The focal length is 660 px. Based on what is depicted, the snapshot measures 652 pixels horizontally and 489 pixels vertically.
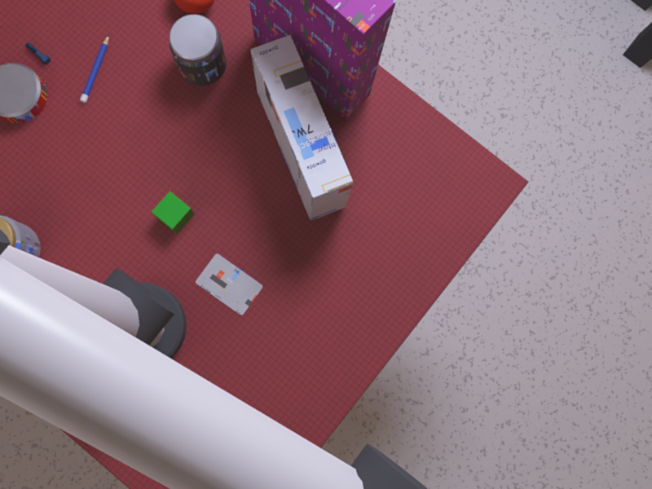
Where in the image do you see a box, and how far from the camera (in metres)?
[330, 42], 0.833 metres

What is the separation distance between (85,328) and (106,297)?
0.287 metres

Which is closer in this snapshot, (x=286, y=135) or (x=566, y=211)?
(x=286, y=135)

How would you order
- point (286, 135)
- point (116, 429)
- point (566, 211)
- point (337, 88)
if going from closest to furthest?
point (116, 429)
point (286, 135)
point (337, 88)
point (566, 211)

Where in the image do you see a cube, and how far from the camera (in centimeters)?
(173, 212), 95.2 centimeters

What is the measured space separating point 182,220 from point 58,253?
19.4 centimetres

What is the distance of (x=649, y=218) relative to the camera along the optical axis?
1733 mm

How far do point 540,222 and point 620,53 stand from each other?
534mm

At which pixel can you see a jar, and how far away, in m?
[197,50], 0.934 m

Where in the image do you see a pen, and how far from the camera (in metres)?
(94, 71), 1.012 metres

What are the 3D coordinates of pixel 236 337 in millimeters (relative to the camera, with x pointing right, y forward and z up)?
(-131, 967, -137)

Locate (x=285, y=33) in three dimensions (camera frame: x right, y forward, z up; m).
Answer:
(-0.056, 0.922, 0.295)

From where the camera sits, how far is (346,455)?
1.607m

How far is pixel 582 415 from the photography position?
5.398 feet

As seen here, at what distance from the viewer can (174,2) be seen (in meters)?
1.045

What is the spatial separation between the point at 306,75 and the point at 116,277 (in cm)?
35.6

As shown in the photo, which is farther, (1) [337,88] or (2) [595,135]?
(2) [595,135]

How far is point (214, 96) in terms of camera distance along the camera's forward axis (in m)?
1.023

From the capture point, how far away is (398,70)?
1.769 m

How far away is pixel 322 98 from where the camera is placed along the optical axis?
3.364 ft

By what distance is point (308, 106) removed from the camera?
0.868 meters
